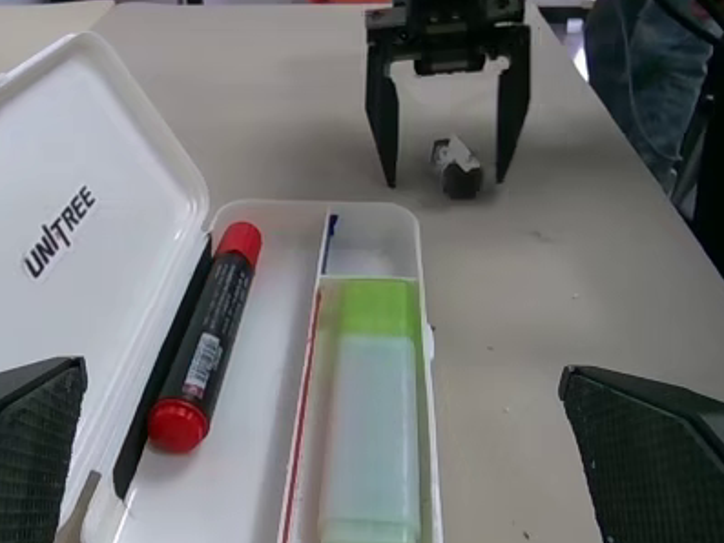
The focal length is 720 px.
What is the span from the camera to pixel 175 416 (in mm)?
189

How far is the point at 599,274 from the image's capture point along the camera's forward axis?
0.30m

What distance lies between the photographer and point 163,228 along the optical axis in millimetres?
258

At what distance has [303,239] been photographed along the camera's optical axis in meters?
0.30

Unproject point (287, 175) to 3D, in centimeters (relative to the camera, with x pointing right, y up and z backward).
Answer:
(-3.8, 4.7, -36.4)

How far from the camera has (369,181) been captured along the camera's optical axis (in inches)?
14.26

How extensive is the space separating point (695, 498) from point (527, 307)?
20.3 centimetres

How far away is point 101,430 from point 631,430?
13.9 cm

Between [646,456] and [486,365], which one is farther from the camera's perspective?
[486,365]

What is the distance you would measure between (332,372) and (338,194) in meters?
0.14

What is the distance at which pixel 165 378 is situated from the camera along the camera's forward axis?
208 mm

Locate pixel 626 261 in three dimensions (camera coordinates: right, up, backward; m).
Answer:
(0.108, 0.003, -0.311)

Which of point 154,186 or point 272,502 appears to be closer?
point 272,502

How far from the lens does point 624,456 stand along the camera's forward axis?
8.9 centimetres

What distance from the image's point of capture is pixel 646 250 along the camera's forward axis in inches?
12.66

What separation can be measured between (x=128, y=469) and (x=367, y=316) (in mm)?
92

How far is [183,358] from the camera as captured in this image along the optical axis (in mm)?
205

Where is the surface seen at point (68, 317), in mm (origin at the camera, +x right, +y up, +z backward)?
(-80, -12, -188)

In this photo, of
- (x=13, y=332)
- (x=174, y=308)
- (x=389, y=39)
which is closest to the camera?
(x=13, y=332)

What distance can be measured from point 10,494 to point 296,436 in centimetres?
13.7

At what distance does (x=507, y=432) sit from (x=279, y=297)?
0.10m

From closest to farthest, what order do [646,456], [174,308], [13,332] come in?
[646,456] → [13,332] → [174,308]
